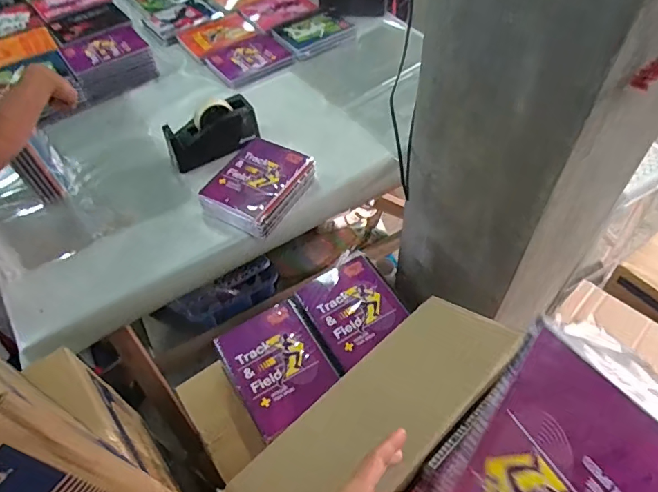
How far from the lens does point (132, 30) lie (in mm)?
1489

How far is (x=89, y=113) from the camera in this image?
131.3 centimetres

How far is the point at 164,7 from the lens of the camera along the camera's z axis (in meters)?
1.766

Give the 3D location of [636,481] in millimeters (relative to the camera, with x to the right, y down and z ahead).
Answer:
(158, 121, 232)

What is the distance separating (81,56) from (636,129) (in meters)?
1.494

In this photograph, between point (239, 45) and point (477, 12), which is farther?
point (239, 45)

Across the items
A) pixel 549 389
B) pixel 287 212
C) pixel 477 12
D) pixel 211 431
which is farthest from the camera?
pixel 287 212

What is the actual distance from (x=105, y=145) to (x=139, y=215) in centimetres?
32.1

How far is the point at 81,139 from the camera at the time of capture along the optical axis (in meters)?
1.291

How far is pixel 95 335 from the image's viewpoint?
914 millimetres

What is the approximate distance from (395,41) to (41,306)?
48.99 inches

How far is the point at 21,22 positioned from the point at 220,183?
3.532 ft

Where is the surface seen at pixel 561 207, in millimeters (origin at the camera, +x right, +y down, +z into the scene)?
(355, -58, 713)

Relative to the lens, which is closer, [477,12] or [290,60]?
[477,12]

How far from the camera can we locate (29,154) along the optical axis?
0.985m

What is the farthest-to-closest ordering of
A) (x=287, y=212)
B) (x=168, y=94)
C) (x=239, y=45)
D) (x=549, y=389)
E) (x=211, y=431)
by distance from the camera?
(x=239, y=45) > (x=168, y=94) > (x=287, y=212) > (x=211, y=431) > (x=549, y=389)

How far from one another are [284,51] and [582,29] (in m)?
1.119

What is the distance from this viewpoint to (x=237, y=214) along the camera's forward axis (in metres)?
0.984

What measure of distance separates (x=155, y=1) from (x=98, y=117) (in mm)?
744

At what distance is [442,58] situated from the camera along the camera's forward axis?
714 millimetres

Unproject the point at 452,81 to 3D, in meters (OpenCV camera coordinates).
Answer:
(0.186, -0.247, 0.717)

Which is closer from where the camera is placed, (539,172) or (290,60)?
(539,172)

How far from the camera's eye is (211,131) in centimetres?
112.6
